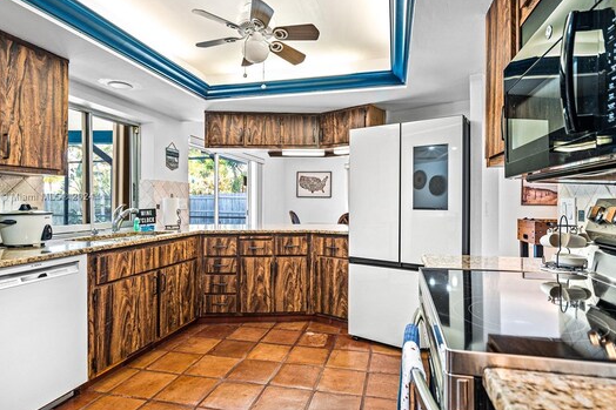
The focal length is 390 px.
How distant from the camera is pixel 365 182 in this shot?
3.31m

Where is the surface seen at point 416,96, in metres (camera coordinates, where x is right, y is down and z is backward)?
(1.01, -1.01, -3.54)

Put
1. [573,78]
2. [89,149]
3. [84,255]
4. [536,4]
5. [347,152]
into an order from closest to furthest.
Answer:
[573,78] → [536,4] → [84,255] → [89,149] → [347,152]

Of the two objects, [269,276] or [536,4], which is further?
[269,276]

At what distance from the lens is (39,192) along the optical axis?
9.45ft

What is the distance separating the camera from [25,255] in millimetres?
2117

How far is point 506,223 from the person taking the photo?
2.96 meters

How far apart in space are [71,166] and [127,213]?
2.11ft

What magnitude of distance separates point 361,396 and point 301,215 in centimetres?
603

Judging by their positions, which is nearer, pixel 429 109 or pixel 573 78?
pixel 573 78

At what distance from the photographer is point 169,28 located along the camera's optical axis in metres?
2.83

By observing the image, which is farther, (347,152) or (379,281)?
(347,152)

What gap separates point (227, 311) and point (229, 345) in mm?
641

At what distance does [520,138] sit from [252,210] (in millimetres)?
6242

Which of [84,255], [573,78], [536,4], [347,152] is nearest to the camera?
[573,78]

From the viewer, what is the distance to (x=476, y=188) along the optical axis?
9.35ft

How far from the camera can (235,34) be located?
9.46ft

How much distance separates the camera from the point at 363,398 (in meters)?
2.31

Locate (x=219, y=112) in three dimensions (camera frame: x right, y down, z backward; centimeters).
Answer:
(-97, -102, -424)

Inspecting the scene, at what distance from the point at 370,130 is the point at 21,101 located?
8.02 ft

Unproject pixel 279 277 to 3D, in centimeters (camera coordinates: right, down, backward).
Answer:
(-28, 72, -382)

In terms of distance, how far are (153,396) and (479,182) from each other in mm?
2618

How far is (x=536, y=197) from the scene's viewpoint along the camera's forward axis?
117 inches
